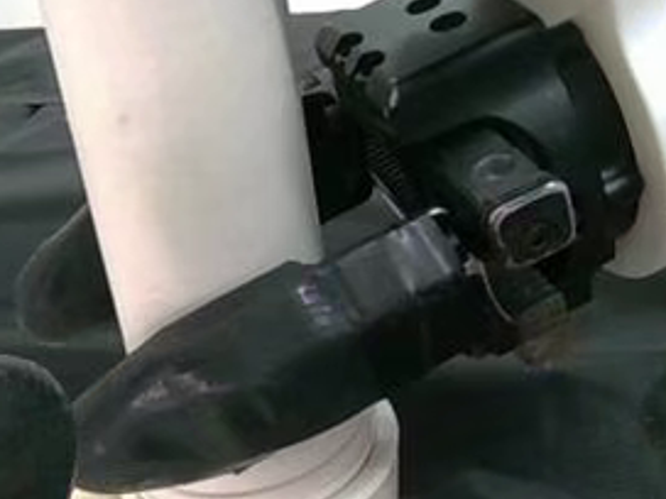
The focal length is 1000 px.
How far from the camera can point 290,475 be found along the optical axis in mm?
169

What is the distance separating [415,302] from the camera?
0.489 feet

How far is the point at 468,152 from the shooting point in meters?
0.156

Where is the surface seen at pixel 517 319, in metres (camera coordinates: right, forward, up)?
(0.028, 0.156, -0.011)

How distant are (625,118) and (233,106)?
0.061m

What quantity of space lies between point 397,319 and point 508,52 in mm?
46

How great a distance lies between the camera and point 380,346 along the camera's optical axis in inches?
5.86

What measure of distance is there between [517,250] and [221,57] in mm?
54

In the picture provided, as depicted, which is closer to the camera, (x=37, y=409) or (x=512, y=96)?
(x=37, y=409)

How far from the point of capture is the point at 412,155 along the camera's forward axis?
0.162 m

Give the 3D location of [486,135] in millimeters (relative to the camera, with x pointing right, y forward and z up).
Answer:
(23, 157, 17)

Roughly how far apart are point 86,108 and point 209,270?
0.032m

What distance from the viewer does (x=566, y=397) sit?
235mm

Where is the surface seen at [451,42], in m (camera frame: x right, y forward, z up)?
(0.019, 0.165, 0.033)

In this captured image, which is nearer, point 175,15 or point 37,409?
point 37,409

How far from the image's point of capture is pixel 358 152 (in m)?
0.184

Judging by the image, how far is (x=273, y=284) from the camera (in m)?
0.153

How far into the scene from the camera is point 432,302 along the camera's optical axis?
15.0 cm

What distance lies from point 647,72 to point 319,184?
0.061 m

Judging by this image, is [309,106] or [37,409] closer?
[37,409]
